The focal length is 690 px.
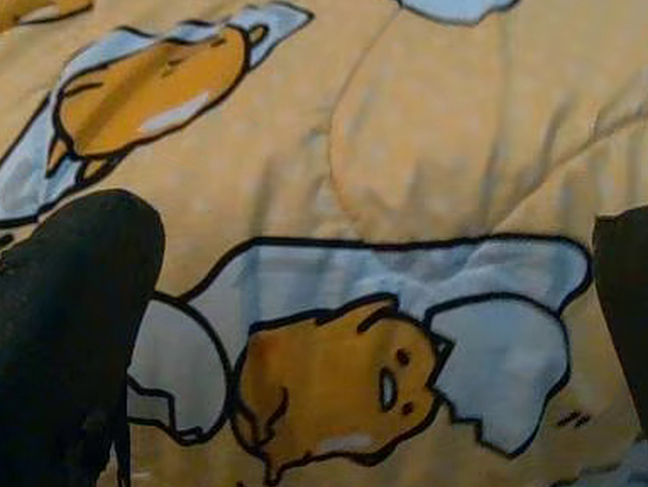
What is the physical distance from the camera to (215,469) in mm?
455

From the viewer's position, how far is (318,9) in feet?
1.679

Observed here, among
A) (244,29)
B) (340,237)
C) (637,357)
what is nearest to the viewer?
(637,357)

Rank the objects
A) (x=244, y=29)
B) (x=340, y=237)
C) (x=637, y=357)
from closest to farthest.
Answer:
(x=637, y=357) < (x=340, y=237) < (x=244, y=29)

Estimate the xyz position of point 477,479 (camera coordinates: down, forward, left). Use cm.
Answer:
(15.2, 46.2, -10.0)

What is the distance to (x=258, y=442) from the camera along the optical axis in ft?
1.452

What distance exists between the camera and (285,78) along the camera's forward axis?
0.443m

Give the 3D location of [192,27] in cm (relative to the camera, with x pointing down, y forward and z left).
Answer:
(-16.0, 50.1, 9.8)

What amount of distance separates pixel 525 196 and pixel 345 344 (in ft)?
0.436

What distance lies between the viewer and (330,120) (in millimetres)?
415

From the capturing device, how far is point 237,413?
42.9cm

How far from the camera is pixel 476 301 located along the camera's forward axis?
39.9cm

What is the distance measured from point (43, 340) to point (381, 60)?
412 mm

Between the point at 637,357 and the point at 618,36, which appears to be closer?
the point at 637,357

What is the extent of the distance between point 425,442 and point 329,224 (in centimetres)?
15.5

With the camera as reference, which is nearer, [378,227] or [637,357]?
[637,357]

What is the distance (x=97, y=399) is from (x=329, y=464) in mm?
397

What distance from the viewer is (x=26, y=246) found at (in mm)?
82

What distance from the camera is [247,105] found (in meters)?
0.427

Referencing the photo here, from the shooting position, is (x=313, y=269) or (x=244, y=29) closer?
(x=313, y=269)

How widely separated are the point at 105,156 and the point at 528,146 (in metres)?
0.250

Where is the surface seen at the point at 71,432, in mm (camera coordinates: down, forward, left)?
(19, 72, 26)

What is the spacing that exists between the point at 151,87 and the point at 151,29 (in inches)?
3.19
